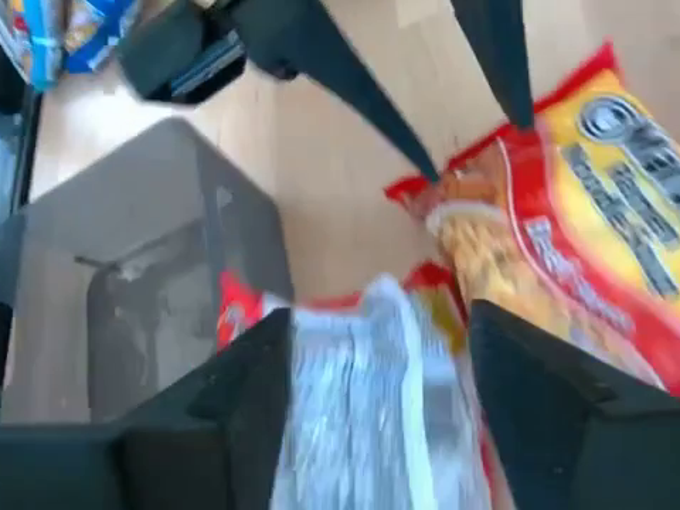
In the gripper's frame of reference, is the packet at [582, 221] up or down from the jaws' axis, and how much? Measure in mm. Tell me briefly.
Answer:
Roughly 6 mm up.
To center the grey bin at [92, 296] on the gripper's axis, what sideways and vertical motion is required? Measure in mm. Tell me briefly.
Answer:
The gripper should go 192 mm left and 95 mm down.
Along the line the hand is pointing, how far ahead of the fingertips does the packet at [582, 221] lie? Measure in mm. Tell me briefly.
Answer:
The packet at [582, 221]: 77 mm.
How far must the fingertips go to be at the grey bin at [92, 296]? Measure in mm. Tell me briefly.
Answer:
About 307 mm straight-line.
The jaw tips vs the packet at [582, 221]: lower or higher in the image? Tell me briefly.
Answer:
The jaw tips are lower in the image.
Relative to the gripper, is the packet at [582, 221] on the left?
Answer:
nope
